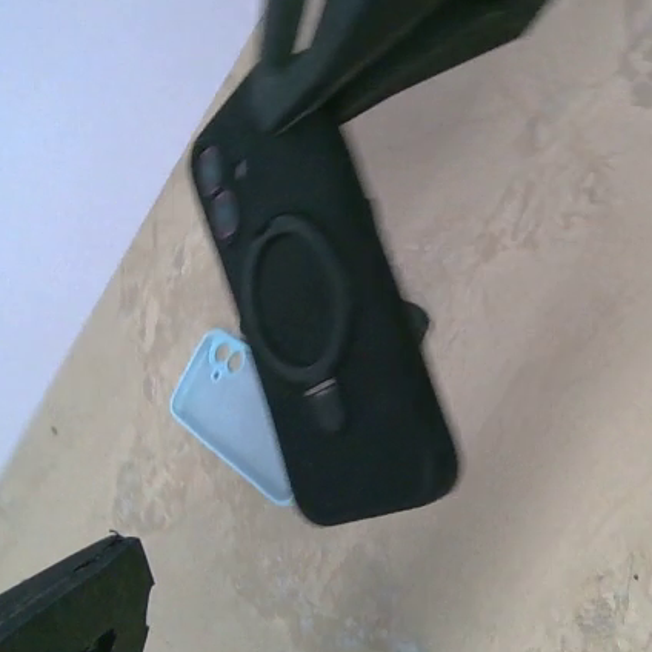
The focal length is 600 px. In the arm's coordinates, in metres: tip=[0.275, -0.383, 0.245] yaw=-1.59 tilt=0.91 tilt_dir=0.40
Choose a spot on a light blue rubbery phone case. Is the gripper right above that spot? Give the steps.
Light blue rubbery phone case: at (219, 399)
Where the gripper would land: (649, 572)
Offset right in the picture ≈ -0.285 m
Offset up in the picture ≈ 0.126 m
Picture right, in the arm's axes = (cos(yaw), sin(yaw)) = (cos(-1.59), sin(-1.59)) = (-0.019, -1.000)
Picture up, in the arm's axes = (-sin(yaw), cos(yaw)) = (1.000, -0.019)
Move = offset right × picture right + offset up × picture up = -0.285 × (-0.019, -1.000) + 0.126 × (1.000, -0.019) = (0.131, 0.283) m
Target = tip + move = (0.275, -0.383) + (0.131, 0.283) = (0.406, -0.100) m
Distance to move = √(0.131² + 0.283²) = 0.312 m
Lined up (within 0.02 m)? 0.312 ≥ 0.02, so no
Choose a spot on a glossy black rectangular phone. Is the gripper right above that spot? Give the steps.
Glossy black rectangular phone: at (366, 443)
Where the gripper would land: (649, 572)
Offset right in the picture ≈ -0.049 m
Offset up in the picture ≈ 0.036 m
Picture right, in the arm's axes = (cos(yaw), sin(yaw)) = (cos(-1.59), sin(-1.59)) = (-0.019, -1.000)
Picture up, in the arm's axes = (-sin(yaw), cos(yaw)) = (1.000, -0.019)
Move = offset right × picture right + offset up × picture up = -0.049 × (-0.019, -1.000) + 0.036 × (1.000, -0.019) = (0.037, 0.048) m
Target = tip + move = (0.275, -0.383) + (0.037, 0.048) = (0.312, -0.335) m
Distance to move = √(0.037² + 0.048²) = 0.061 m
Lined up (within 0.02 m)? 0.061 ≥ 0.02, so no
